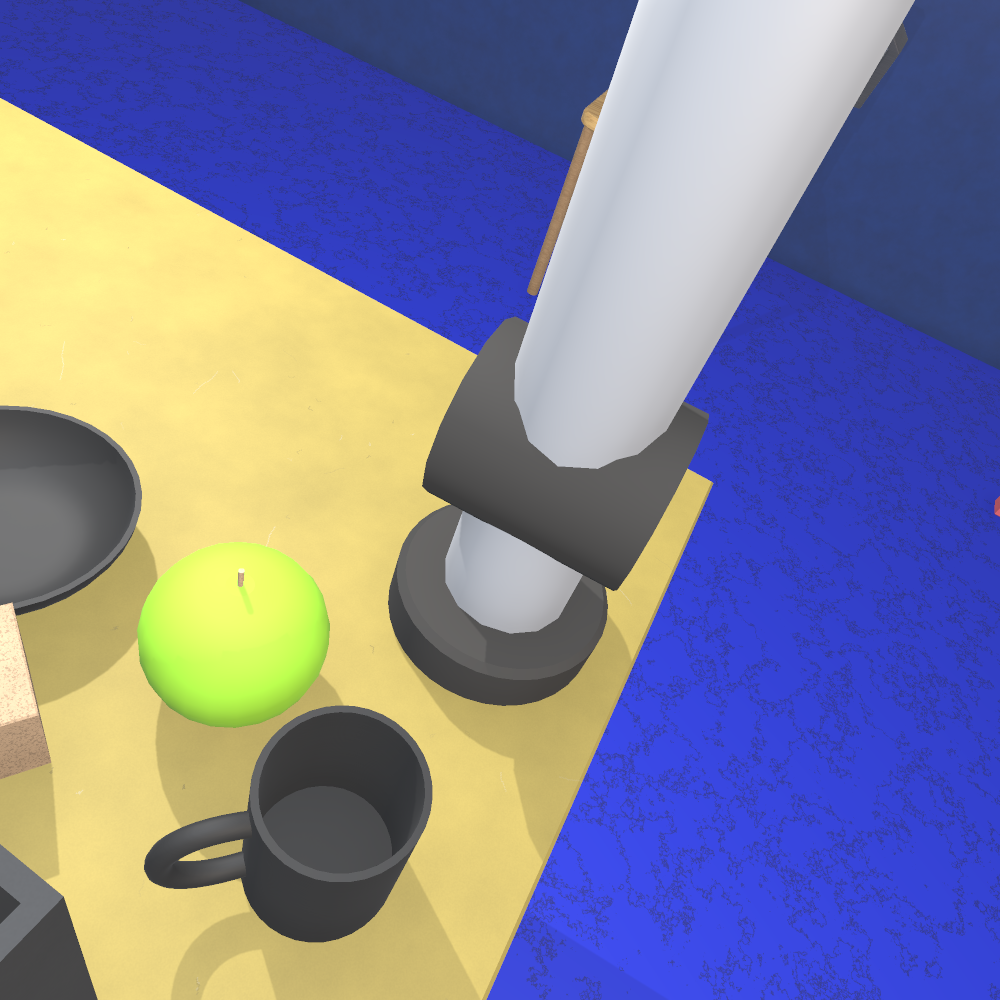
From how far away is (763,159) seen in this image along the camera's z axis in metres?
0.24

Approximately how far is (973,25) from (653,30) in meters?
2.38

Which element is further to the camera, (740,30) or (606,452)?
(606,452)

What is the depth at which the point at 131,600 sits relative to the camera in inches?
16.95

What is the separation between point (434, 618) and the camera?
0.43 meters

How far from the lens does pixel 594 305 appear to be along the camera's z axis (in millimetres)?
289

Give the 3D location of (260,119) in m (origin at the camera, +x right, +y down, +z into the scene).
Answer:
(-0.661, -1.050, 2.341)

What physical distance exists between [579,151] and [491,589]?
166.2 centimetres

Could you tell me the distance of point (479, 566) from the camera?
1.351 feet

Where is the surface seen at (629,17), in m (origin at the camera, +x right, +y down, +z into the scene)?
(0.362, -1.347, 2.368)

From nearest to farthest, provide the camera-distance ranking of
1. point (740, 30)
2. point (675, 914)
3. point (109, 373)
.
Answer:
point (740, 30), point (109, 373), point (675, 914)

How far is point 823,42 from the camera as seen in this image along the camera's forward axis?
0.701 ft

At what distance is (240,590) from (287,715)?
0.276 ft

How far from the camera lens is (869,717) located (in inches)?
59.96

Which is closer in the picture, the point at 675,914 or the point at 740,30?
the point at 740,30

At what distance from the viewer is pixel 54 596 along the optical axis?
0.38 metres

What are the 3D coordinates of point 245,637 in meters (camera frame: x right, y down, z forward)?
(-0.106, 0.057, 0.353)

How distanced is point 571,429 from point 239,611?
6.23 inches

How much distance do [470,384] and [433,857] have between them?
0.21 metres

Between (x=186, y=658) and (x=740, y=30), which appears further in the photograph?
(x=186, y=658)

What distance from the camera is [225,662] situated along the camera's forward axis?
35.1cm

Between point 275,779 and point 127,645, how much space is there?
0.380ft

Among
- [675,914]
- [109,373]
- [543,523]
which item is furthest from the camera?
[675,914]
